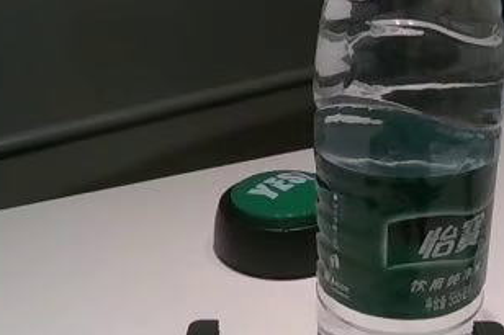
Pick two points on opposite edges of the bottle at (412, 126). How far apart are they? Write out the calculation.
Actual size ≈ 6.0 cm
Edges: (316, 126), (499, 126)
Size in the image = 499 − 316 = 183 px
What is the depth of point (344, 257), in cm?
22.3
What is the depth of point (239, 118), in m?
1.093
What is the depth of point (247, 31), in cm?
103.4
